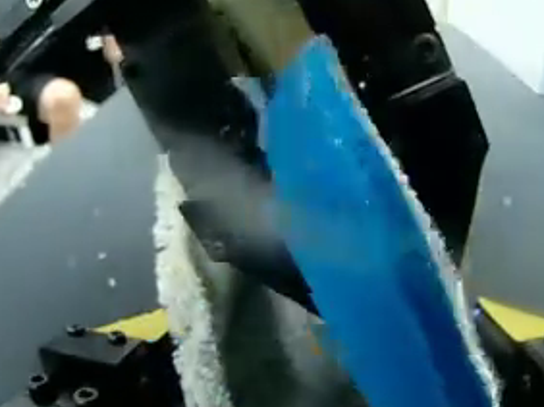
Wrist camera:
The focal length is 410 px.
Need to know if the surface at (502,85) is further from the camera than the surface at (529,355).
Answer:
Yes.
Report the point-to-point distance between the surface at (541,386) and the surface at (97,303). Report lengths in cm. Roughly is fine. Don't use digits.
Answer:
Fifteen centimetres.
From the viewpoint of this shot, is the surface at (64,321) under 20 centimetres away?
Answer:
Yes.
